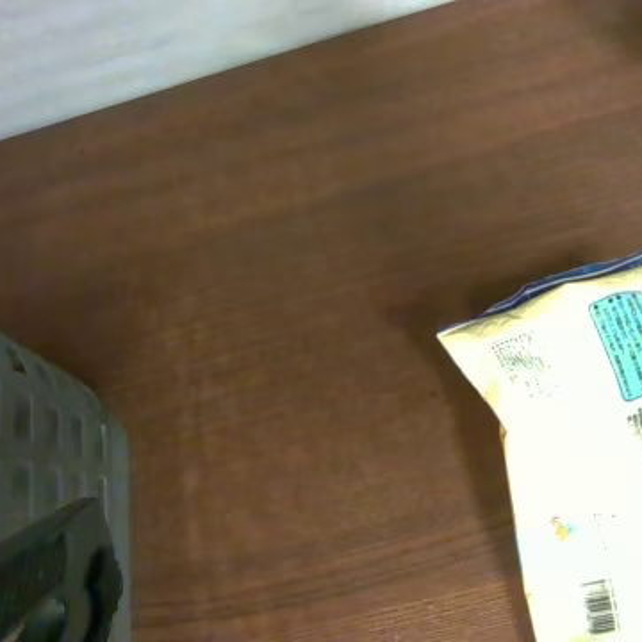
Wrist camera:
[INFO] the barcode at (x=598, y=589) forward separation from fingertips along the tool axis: 0.14m
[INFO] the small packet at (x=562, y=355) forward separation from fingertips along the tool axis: 0.21m
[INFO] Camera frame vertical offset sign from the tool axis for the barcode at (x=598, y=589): down
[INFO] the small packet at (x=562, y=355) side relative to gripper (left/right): right
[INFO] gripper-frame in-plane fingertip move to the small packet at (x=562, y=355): 0.09m to the right, then 0.09m down
